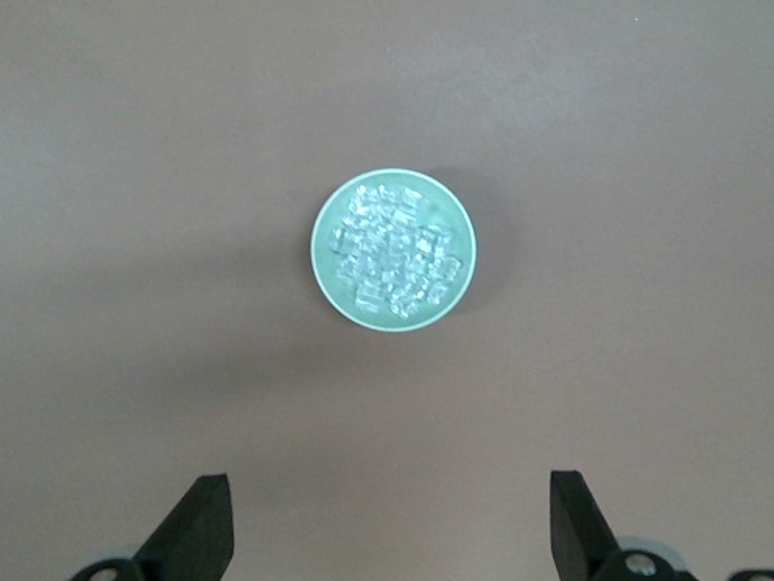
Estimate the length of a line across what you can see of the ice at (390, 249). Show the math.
Actual span ≈ 9.7 cm
Opposite edges: (338, 272), (441, 227)
Span in the image = √((441 − 338)² + (272 − 227)²) = 112 px
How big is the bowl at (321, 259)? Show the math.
Actual span ≈ 13.6 cm
Opposite edges: (310, 250), (477, 250)
Span in the image = 477 − 310 = 167 px
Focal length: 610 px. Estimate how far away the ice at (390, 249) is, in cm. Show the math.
Depth = focal length × actual span ÷ span in the image = 610 × 9.7 ÷ 112 = 52.8 cm
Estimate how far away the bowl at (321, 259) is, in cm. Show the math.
Depth = focal length × actual span ÷ span in the image = 610 × 13.6 ÷ 167 = 49.7 cm
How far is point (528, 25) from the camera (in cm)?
51.2
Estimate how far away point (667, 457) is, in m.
0.590
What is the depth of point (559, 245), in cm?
54.8
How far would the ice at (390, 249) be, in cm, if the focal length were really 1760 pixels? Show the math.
Depth = focal length × actual span ÷ span in the image = 1760 × 9.7 ÷ 112 = 152.4 cm
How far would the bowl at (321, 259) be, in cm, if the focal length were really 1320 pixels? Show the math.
Depth = focal length × actual span ÷ span in the image = 1320 × 13.6 ÷ 167 = 107.5 cm
